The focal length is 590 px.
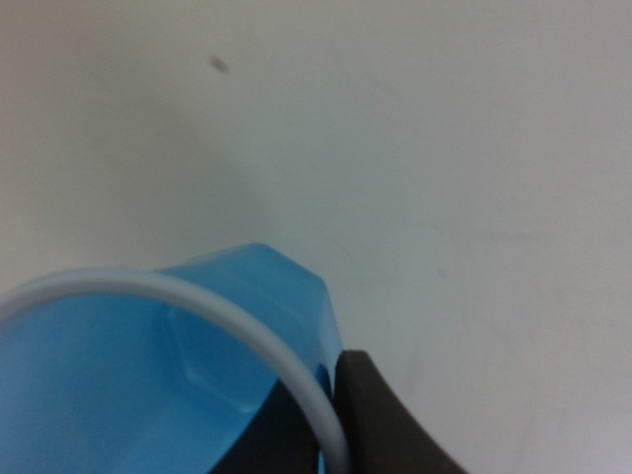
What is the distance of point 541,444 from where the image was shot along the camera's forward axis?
21.1 cm

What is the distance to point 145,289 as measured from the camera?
0.18m

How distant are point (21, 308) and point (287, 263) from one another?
3.52 inches

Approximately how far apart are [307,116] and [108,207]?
0.07m

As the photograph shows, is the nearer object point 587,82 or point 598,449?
point 587,82

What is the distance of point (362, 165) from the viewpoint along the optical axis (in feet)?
0.64

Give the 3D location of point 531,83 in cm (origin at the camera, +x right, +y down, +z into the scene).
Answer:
(6.7, -4.7, 18.8)

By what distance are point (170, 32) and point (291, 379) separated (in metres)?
0.13

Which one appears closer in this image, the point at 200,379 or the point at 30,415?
the point at 30,415

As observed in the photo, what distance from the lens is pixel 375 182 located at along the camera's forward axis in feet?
0.64

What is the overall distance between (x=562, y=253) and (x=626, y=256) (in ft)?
0.07

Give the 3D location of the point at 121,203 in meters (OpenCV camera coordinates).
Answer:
(-0.065, -0.011, 0.198)

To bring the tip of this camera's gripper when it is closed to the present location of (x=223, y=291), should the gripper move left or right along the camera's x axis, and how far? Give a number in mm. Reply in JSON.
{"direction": "left", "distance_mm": 33}

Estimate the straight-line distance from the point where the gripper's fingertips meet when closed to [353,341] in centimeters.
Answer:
8.7

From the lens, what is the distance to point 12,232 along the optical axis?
201mm

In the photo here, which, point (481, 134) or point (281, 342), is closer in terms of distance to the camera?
point (281, 342)

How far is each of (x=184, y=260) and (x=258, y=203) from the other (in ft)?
0.10

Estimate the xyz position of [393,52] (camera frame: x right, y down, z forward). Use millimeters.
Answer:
(24, -58, 187)

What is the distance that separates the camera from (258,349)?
0.566ft

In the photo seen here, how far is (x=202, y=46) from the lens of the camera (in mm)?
188

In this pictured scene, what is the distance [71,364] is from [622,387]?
7.09 inches

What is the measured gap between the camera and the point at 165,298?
0.18m

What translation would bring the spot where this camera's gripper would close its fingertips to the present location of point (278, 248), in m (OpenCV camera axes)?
(-0.015, -0.028, 0.081)

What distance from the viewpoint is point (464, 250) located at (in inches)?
7.80

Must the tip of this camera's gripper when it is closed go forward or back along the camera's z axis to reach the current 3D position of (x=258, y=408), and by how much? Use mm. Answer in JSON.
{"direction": "back", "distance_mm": 28}
